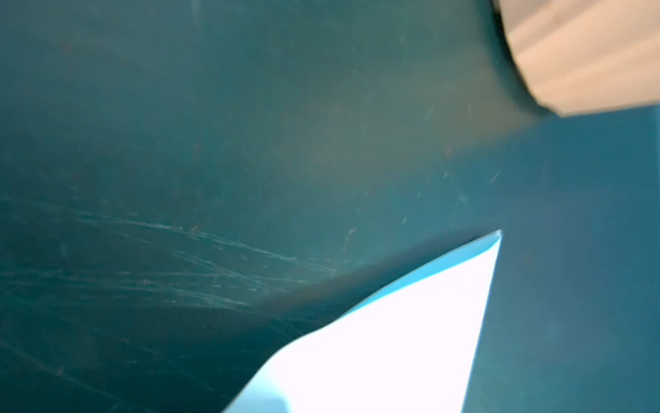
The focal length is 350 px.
Question: Guess how far the spot at pixel x=96, y=249 is from the lens.
Answer: Roughly 7.3 cm

Question: Which one is farther, camera-wise: the spot at pixel x=404, y=394 or the spot at pixel x=439, y=279?
Answer: The spot at pixel x=439, y=279

Question: Calculate the distance from the spot at pixel x=533, y=66 to the spot at pixel x=432, y=19.
Answer: Roughly 7.4 cm

Question: Range to the spot at pixel x=533, y=66?
Answer: Roughly 21.4 cm

Question: For the log: distance between the spot at pixel x=222, y=234 and the spot at pixel x=439, y=279?
Answer: Roughly 10.0 cm

Question: What's the length of the vector from the spot at pixel x=96, y=249 to the spot at pixel x=195, y=269?
Answer: Roughly 2.5 cm

